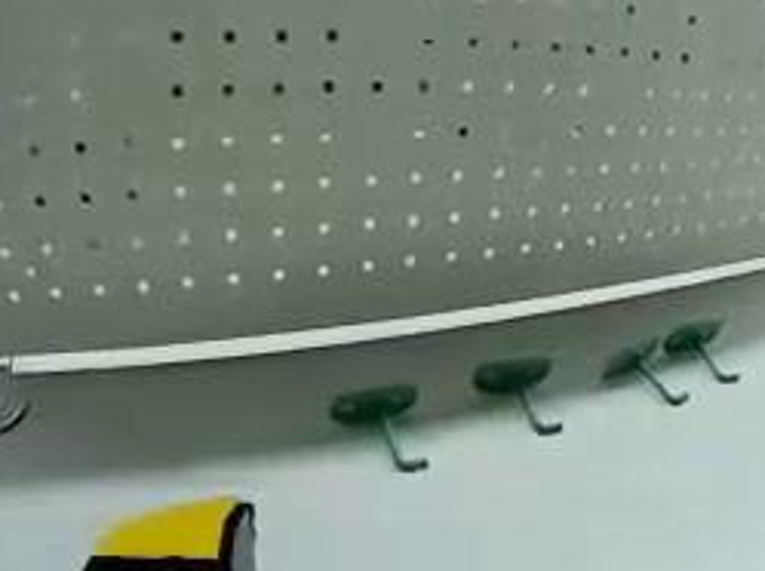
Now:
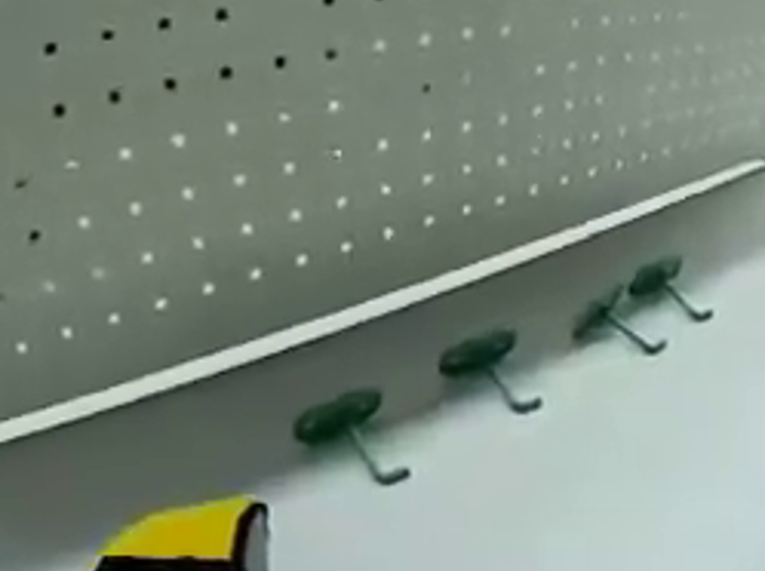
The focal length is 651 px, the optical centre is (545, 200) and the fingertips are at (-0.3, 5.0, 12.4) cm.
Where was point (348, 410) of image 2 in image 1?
[383, 401]
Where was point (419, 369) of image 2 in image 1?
[455, 379]
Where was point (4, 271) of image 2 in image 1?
[99, 220]
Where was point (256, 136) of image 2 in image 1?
[346, 147]
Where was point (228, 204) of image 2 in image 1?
[312, 202]
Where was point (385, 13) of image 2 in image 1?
[476, 59]
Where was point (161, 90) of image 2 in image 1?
[269, 91]
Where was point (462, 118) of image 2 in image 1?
[533, 163]
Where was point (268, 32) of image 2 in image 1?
[370, 58]
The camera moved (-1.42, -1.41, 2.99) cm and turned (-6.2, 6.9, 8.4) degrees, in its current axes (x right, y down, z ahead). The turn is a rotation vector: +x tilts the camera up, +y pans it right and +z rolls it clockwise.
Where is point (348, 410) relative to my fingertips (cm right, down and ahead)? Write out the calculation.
In image 1: (383, 401)
Lens distortion: large, but it mostly cancels out here
Without the rotation = (383, 401) rotated by (6.2, -6.9, -8.4) degrees = (330, 359)
Parallax in y = 359 - 410 = -51 px
Pixels from centre = 359 - 200 = 159 px
Depth = (focal length × move down - pixels from centre × move ahead) / parallax = (651 × (-1.41) - 159 × 2.99) / (-51) = (-917.91 - 475.41) / (-51) = -1393.32 / (-51) = 27.3 cm
Right of the camera ≈ -8.9 cm
Down from the camera ≈ 9.4 cm
From the fingertips = (right, down, depth) - fingertips = (-8.9, 9.4, 27.3) - (-0.3, 5.0, 12.4) = (-8.6, 4.4, 14.9) cm
Would closing now pinch that exact spot? no
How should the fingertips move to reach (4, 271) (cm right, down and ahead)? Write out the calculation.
In image 1: (99, 220)
Lens distortion: large, but it mostly cancels out here
Without the rotation = (99, 220) rotated by (6.2, -6.9, -8.4) degrees = (-22, 225)
Parallax in y = 225 - 271 = -46 px
Pixels from centre = 225 - 200 = 25 px
Depth = (focal length × move down - pixels from centre × move ahead) / parallax = (651 × (-1.41) - 25 × 2.99) / (-46) = (-917.91 - 74.75) / (-46) = -992.66 / (-46) = 21.6 cm
Right of the camera ≈ -24.3 cm
Down from the camera ≈ 3.2 cm
From the fingertips = (right, down, depth) - fingertips = (-24.3, 3.2, 21.6) - (-0.3, 5.0, 12.4) = (-24.0, -1.8, 9.2) cm
Would closing now pinch that exact spot? no
